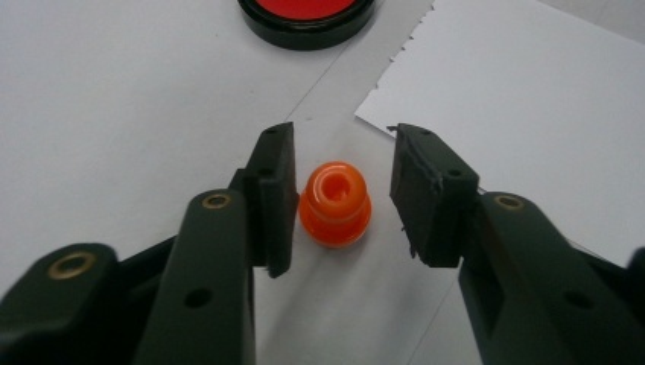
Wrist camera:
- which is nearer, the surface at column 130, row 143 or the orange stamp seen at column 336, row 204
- The orange stamp seen at column 336, row 204 is closer to the camera.
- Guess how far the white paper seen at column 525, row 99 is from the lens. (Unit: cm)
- It's 14.3 cm away.
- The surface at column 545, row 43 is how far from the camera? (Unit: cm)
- That's 15.4 cm.
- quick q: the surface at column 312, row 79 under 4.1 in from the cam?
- no
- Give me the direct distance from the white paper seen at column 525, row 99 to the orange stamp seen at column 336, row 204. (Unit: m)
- Estimated: 0.106 m.
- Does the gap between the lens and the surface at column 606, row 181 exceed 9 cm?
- yes
